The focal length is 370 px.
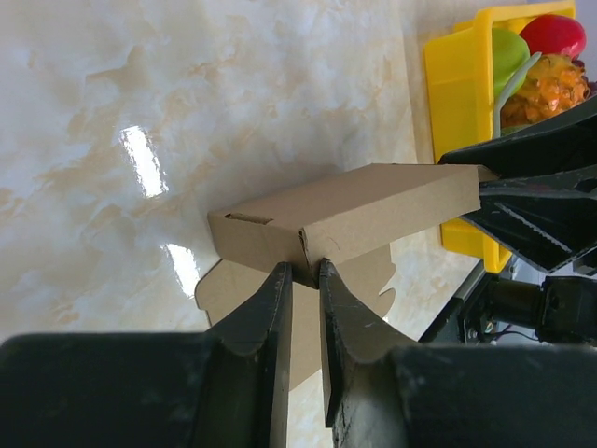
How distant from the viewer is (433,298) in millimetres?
414

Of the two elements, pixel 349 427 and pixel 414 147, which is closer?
pixel 349 427

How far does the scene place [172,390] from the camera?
0.03m

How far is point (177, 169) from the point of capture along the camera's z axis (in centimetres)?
18.0

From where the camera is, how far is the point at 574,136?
0.20 meters

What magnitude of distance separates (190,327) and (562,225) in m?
0.21

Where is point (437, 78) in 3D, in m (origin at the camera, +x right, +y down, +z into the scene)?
(0.125, -0.136, 0.337)

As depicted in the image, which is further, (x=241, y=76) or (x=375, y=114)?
(x=375, y=114)

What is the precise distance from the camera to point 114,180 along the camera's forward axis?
0.522 ft

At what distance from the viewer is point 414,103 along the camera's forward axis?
0.34 meters

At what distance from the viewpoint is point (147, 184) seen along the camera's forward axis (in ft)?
0.56

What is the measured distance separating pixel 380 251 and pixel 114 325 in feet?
0.72

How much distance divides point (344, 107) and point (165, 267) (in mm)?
169

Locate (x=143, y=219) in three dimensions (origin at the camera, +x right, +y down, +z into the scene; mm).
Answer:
(-75, -2, 170)

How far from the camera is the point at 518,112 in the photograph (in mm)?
401

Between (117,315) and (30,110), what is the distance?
0.299 ft

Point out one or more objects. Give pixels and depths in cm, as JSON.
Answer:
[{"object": "yellow tray", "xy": [458, 103], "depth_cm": 33.0}, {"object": "paper box", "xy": [354, 219], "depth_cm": 15.2}]

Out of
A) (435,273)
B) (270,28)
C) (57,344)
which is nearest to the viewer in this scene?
(57,344)
